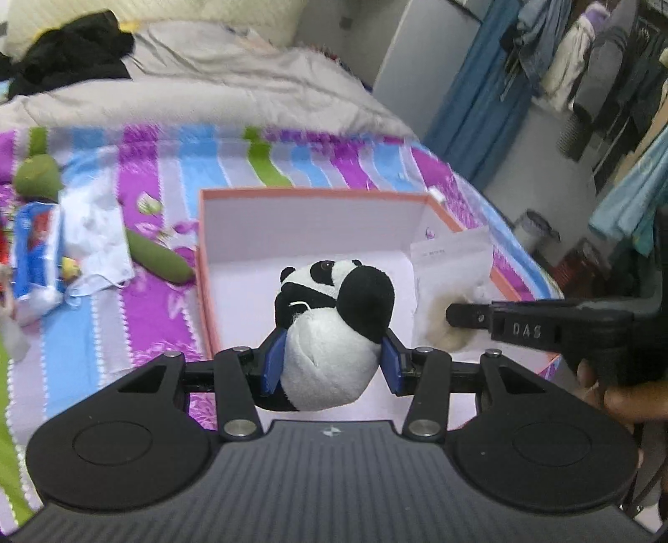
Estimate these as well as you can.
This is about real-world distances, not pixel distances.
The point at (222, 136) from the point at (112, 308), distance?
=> That's roughly 407 mm.
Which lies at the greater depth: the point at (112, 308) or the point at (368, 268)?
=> The point at (112, 308) is farther.
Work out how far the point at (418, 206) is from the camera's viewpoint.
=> That's 468 mm.
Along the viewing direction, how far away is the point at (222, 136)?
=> Close to 564 mm.
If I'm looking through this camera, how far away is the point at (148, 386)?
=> About 77 mm.
